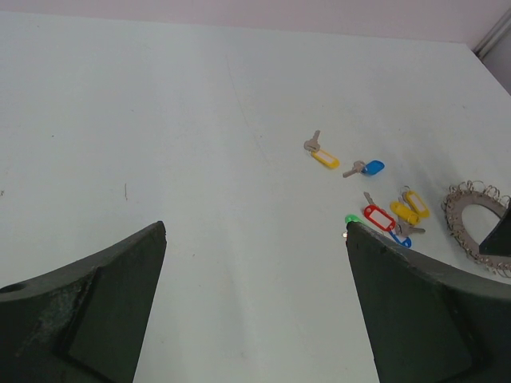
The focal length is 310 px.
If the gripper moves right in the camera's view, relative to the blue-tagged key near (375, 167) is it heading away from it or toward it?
toward it
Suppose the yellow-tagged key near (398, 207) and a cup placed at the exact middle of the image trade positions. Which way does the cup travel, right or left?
right
